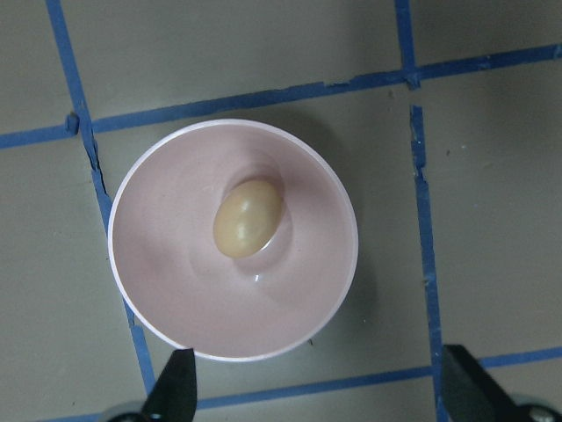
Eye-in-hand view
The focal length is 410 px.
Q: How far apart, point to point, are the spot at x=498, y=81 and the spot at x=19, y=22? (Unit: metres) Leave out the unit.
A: 0.339
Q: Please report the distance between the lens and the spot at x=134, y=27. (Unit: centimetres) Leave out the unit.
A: 28.2
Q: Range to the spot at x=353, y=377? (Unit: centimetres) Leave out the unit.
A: 34.3
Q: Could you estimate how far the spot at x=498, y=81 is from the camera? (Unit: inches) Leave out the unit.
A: 11.5
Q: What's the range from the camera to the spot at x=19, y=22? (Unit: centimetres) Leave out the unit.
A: 28.0
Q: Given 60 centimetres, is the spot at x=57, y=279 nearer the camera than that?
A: yep
